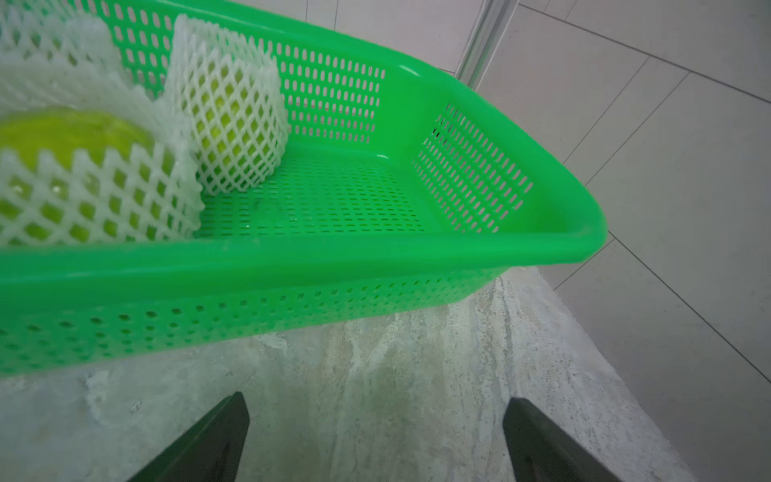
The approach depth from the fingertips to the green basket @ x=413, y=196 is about 22.1 cm.
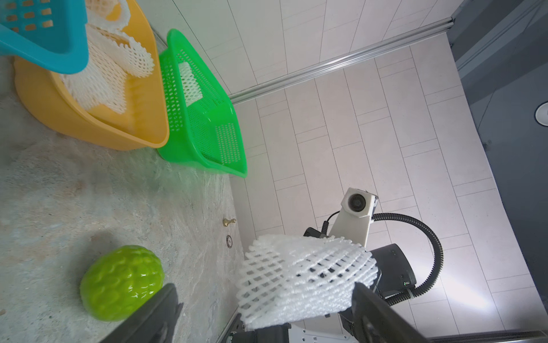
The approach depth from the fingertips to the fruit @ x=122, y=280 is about 6.9 cm.
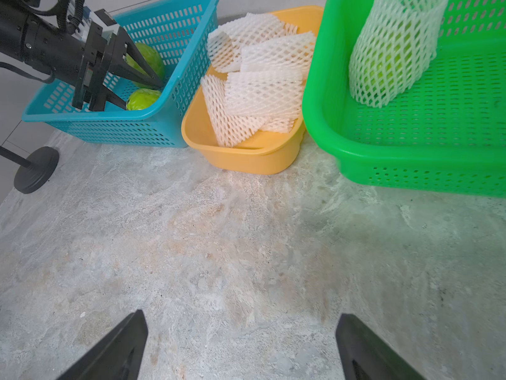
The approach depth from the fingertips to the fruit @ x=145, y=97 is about 31.4 cm.
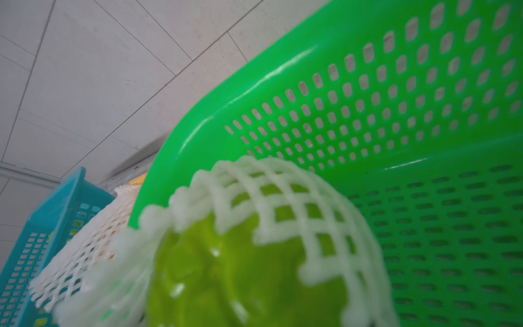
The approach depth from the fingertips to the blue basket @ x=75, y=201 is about 12.4 cm.
